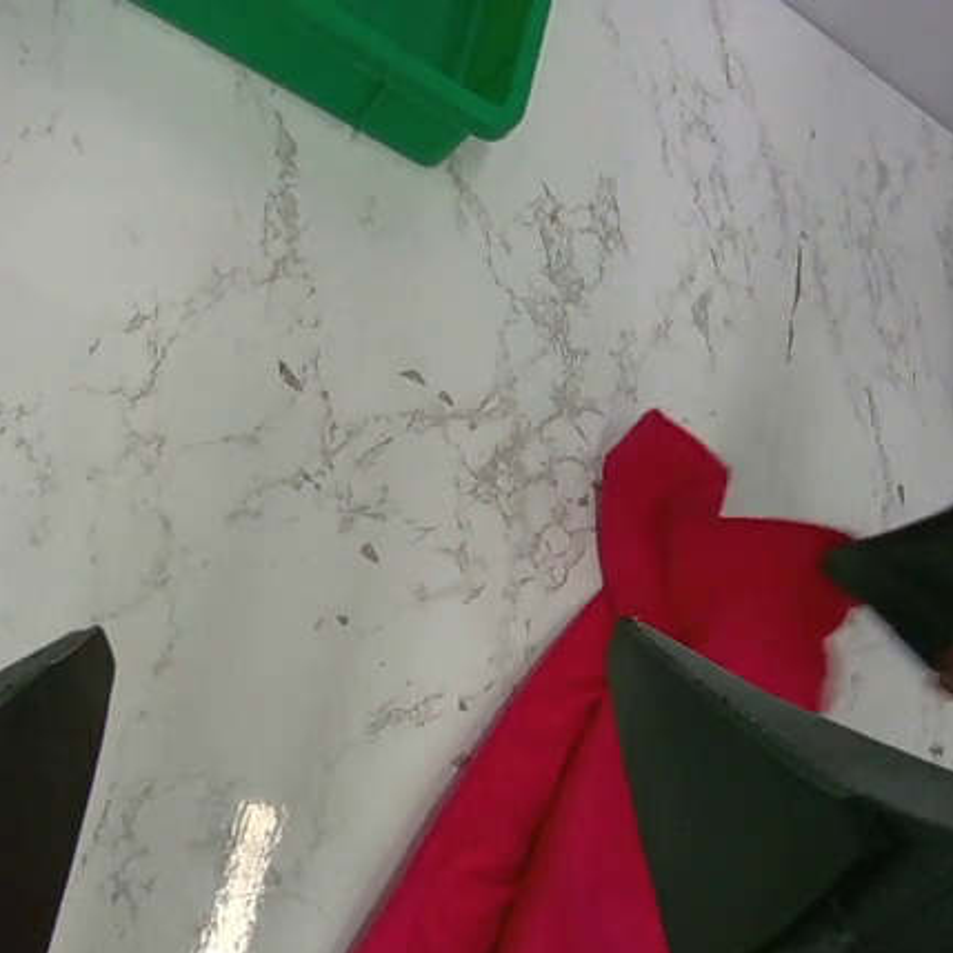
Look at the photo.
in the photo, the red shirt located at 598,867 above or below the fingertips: Below.
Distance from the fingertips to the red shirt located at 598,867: 12 inches.
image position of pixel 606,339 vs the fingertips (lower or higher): Higher.
